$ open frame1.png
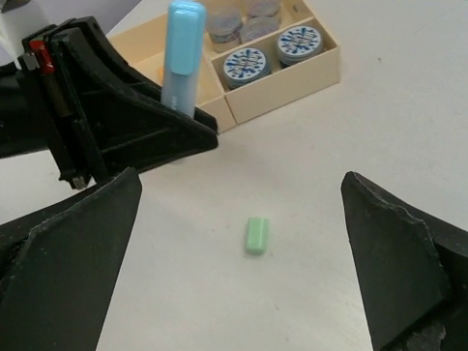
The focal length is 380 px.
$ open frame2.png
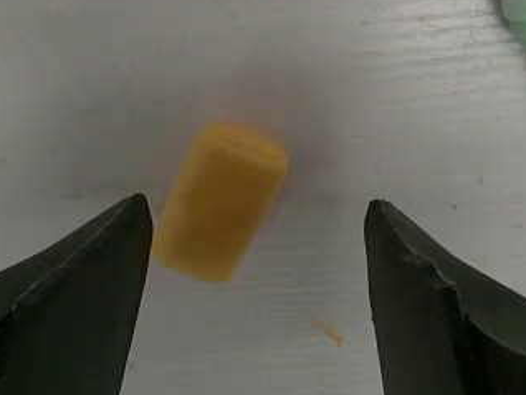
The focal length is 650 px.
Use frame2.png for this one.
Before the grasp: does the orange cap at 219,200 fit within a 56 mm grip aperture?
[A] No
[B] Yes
B
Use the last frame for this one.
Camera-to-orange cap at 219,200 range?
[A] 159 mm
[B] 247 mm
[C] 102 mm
A
